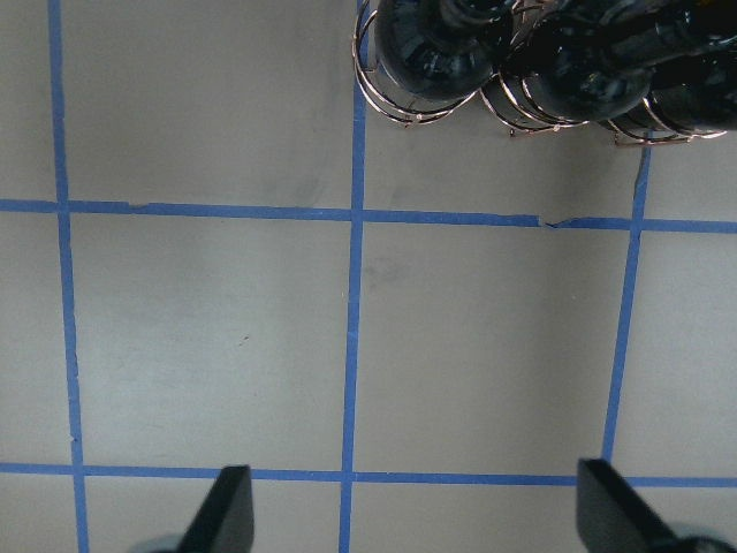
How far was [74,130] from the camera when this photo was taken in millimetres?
430

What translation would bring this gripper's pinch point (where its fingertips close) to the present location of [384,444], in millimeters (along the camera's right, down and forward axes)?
(-3, 95, 323)

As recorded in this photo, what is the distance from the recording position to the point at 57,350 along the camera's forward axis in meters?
0.462

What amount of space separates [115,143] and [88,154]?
2.5 cm

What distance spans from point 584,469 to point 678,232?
384 millimetres

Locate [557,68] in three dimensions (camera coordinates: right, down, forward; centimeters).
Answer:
(9.4, -10.5, 27.3)

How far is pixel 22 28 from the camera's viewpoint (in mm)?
416

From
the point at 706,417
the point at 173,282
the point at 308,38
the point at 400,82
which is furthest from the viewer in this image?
the point at 706,417

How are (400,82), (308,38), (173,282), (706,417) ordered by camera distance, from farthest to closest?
(706,417)
(173,282)
(308,38)
(400,82)

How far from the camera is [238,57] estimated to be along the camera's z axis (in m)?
0.423

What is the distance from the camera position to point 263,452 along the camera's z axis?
1.582 ft

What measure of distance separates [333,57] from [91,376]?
34.3 cm

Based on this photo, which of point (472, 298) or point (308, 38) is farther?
point (472, 298)

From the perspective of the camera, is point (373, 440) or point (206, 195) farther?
point (373, 440)

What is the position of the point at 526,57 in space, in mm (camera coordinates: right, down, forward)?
(84, -119, 294)

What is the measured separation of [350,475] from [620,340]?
27.0cm

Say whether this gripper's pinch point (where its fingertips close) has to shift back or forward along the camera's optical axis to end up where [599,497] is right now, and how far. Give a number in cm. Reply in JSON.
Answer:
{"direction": "back", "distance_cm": 2.8}

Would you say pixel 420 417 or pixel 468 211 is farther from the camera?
pixel 420 417

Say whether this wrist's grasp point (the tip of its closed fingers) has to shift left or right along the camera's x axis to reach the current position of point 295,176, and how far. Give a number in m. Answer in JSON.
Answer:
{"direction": "left", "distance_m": 0.077}

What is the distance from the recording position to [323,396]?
1.555 ft

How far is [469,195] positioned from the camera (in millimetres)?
445

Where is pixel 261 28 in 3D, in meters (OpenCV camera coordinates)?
(-0.089, -0.193, 0.419)

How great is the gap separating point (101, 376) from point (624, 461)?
478mm

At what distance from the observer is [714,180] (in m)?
0.446

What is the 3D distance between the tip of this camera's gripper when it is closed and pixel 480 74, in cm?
20.6

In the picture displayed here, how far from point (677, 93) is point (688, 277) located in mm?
216

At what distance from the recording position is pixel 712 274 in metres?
0.461
